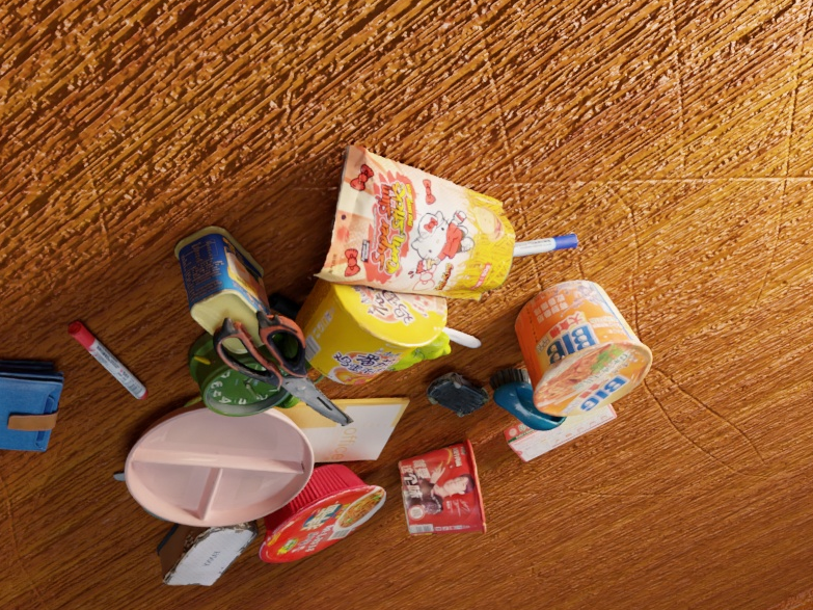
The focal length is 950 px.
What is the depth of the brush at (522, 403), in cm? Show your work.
Opposite edges: (498, 370), (547, 430)
True size parallel to the image plane: about 10.4 cm
Size in pixels = sqrt((547 - 498)^2 + (430 - 370)^2) = 77 px
Distance from the camera = focal length * true size / size in pixels = 950 * 10.4 / 77 = 128.3 cm
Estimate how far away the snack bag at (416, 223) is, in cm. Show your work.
Opposite edges: (336, 211), (513, 252)
True size parallel to the image plane: about 17.9 cm
Size in pixels = sqrt((513 - 336)^2 + (252 - 211)^2) = 182 px
Distance from the camera = focal length * true size / size in pixels = 950 * 17.9 / 182 = 93.4 cm
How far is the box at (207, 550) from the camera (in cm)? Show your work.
Opposite edges: (157, 546), (252, 542)
True size parallel to the image plane: about 13.4 cm
Size in pixels = sqrt((252 - 157)^2 + (546 - 542)^2) = 95 px
Distance from the camera = focal length * true size / size in pixels = 950 * 13.4 / 95 = 134.0 cm
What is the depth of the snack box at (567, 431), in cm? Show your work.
Opposite edges: (509, 446), (615, 411)
True size parallel to the image plane: about 16.5 cm
Size in pixels = sqrt((615 - 509)^2 + (446 - 411)^2) = 112 px
Distance from the camera = focal length * true size / size in pixels = 950 * 16.5 / 112 = 140.0 cm
